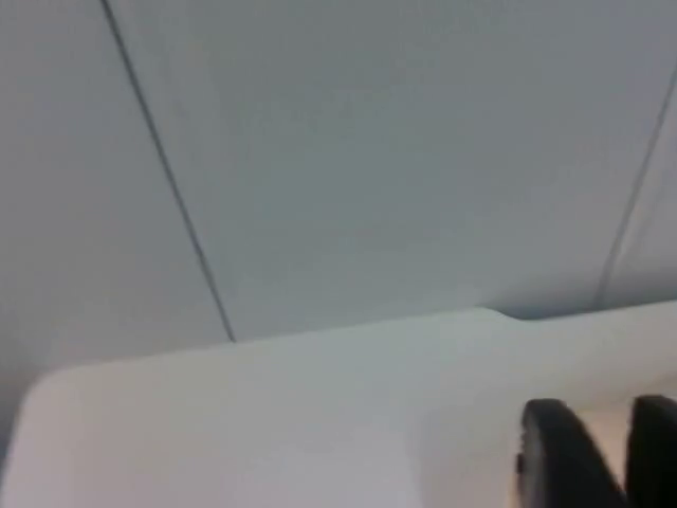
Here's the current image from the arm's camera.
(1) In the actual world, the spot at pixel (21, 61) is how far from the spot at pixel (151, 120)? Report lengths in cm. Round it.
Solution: about 9 centimetres
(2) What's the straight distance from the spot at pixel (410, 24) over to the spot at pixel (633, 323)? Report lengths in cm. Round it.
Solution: about 41 centimetres
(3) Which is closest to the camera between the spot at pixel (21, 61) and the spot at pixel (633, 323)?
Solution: the spot at pixel (21, 61)
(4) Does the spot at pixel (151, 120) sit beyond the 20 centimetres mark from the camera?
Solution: yes
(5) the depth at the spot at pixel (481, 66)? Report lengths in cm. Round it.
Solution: about 47 centimetres
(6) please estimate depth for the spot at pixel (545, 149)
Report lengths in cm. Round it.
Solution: about 54 centimetres
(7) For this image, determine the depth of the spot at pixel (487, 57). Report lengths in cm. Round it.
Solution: about 47 centimetres
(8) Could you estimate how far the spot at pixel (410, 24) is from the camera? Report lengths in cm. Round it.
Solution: about 44 centimetres
